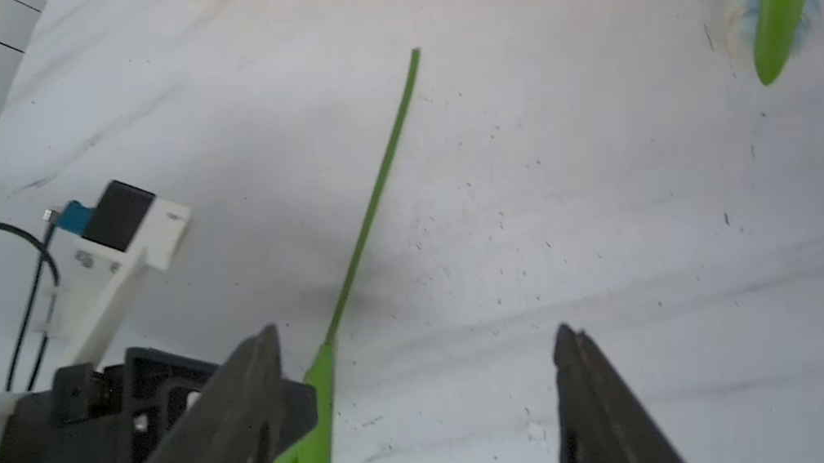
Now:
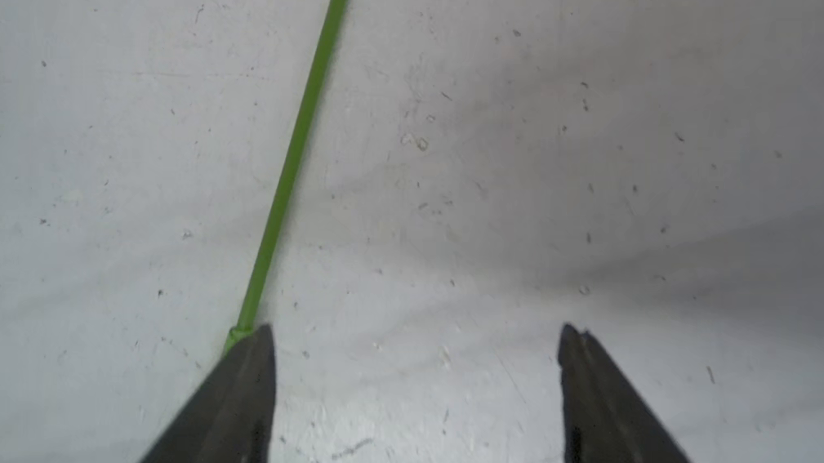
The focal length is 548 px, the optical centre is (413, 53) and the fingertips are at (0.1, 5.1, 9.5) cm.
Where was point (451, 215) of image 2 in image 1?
[430, 286]
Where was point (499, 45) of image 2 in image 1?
[460, 190]
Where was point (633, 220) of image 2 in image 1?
[522, 292]
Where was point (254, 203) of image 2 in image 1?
[337, 275]
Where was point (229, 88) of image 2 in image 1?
[330, 212]
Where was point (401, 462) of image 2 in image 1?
[397, 431]
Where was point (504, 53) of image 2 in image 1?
[462, 195]
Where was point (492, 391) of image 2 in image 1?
[445, 389]
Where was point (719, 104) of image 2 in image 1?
[570, 226]
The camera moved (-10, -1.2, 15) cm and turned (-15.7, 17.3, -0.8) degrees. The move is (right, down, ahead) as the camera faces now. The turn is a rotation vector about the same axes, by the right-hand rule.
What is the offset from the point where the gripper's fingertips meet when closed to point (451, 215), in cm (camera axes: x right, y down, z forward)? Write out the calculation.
Same point in image 1: (430, 286)
Lens distortion: small
With the camera's turn undone = (430, 286) rotated by (15.7, -17.3, 0.8) degrees = (263, 127)
Parallax in x = 263 - 451 = -188 px
Pixels from centre = 263 - 413 = -150 px
Depth = (focal length * move right - pixels from centre * move ahead) / parallax = (548 * (-10) - (-150) * 15) / (-188) = (-5480 - (-2250)) / (-188) = -3230 / (-188) = 17.2 cm
Right of the camera ~ 1.2 cm
Down from the camera ~ 4.8 cm
From the fingertips = (right, down, depth) - fingertips = (1.2, 4.8, 17.2) - (0.1, 5.1, 9.5) = (1.1, -0.3, 7.7) cm
Would the fingertips close on that exact spot? no
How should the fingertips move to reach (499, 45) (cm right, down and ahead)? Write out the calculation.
Same point in image 1: (460, 190)
Lens distortion: small
With the camera's turn undone = (460, 190) rotated by (15.7, -17.3, 0.8) degrees = (292, 37)
Parallax in x = 292 - 499 = -207 px
Pixels from centre = 292 - 413 = -121 px
Depth = (focal length * move right - pixels from centre * move ahead) / parallax = (548 * (-10) - (-121) * 15) / (-207) = (-5480 - (-1815)) / (-207) = -3665 / (-207) = 17.7 cm
Right of the camera = (x - centre x) * depth / focal length = (499 - 413) * 17.7 / 548 = 2.8 cm
Down from the camera = (y - centre y) * depth / focal length = (45 - 53) * 17.7 / 548 = -0.3 cm
From the fingertips = (right, down, depth) - fingertips = (2.8, -0.3, 17.7) - (0.1, 5.1, 9.5) = (2.7, -5.4, 8.2) cm
Would the fingertips close on that exact spot? no
